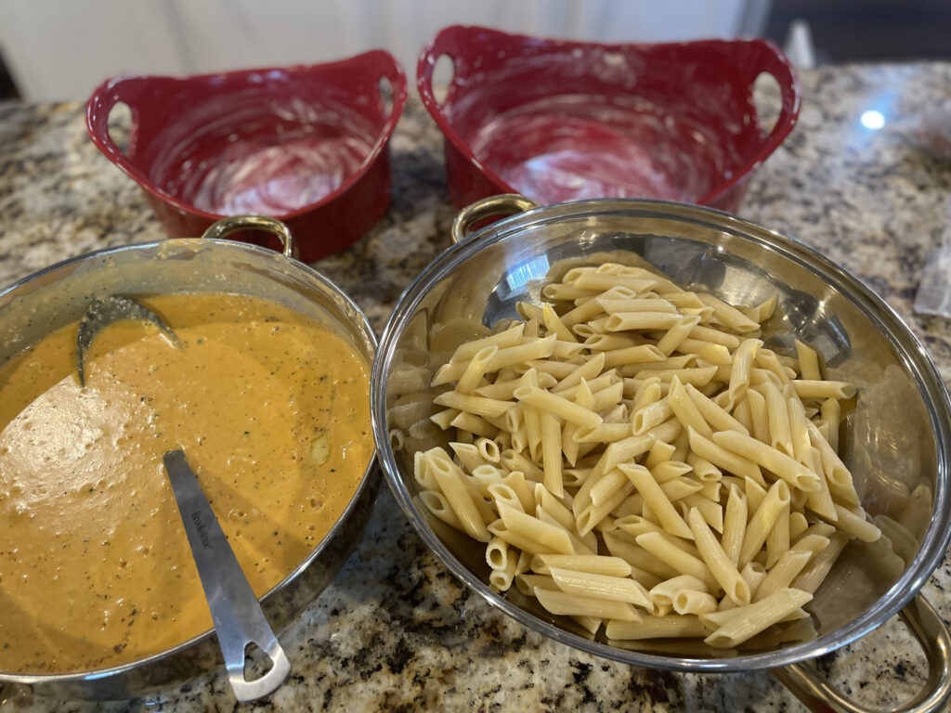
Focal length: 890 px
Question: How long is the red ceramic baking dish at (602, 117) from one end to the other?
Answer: Roughly 26.5cm

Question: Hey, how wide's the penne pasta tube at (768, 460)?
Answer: Roughly 1.0cm

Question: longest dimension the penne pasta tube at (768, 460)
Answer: Roughly 5.5cm

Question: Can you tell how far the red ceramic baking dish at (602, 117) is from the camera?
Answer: Roughly 67.6cm

